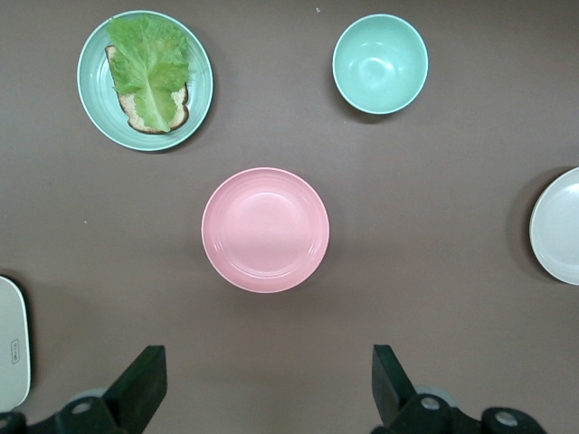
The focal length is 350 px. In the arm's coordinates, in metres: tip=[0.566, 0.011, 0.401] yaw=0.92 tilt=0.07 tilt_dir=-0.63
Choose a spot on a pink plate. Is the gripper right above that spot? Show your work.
Pink plate: at (264, 226)
Spot straight below the gripper: (285, 219)
Gap right in the image ≈ -0.034 m
Gap up in the image ≈ -0.012 m
Image right, in the arm's axes = (cos(yaw), sin(yaw)) = (cos(0.92), sin(0.92)) = (0.606, 0.796)
Image up, in the arm's axes = (-sin(yaw), cos(yaw)) = (-0.796, 0.606)
Move = gap right × image right + gap up × image up = -0.034 × (0.606, 0.796) + (-0.012) × (-0.796, 0.606) = (-0.011, -0.034) m
Goal = tip + move = (0.566, 0.011) + (-0.011, -0.034) = (0.555, -0.023) m
Length of the move = √((-0.011)² + (-0.034)²) = 0.036 m
Lined up (within 0.02 m)? 0.036 ≥ 0.02, so no
